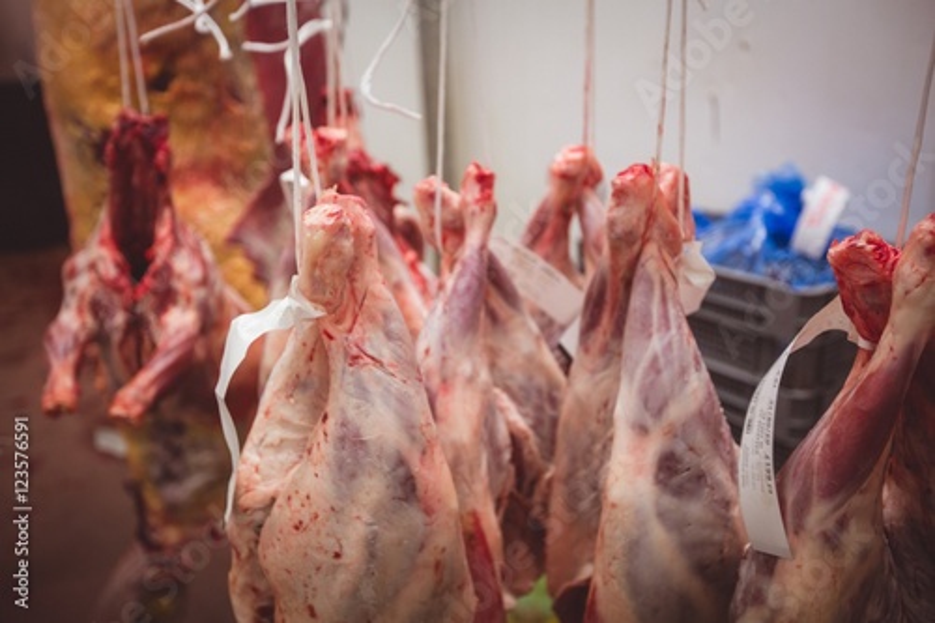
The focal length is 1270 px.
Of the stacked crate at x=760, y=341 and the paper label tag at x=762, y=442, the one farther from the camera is the stacked crate.
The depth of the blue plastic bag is 1.92m.
